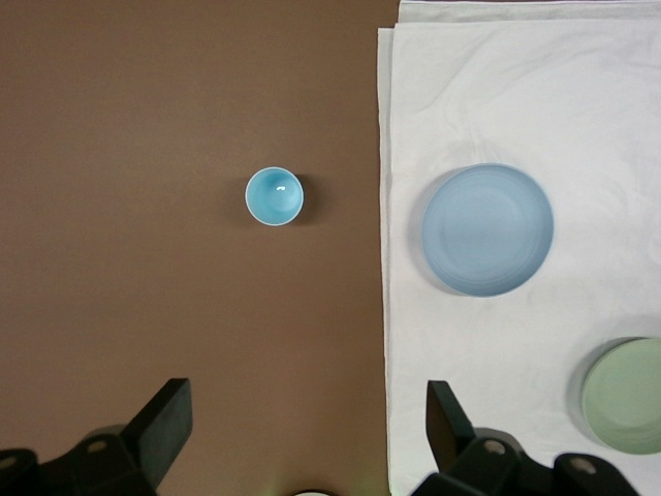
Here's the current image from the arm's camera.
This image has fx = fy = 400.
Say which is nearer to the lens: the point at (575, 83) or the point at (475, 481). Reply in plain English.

The point at (475, 481) is the nearer one.

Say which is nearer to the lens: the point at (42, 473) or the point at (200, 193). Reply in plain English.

The point at (42, 473) is the nearer one.

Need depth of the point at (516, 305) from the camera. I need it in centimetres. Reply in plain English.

It's roughly 63.0 cm from the lens.

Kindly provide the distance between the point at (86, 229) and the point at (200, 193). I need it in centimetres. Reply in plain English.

~19.2 cm

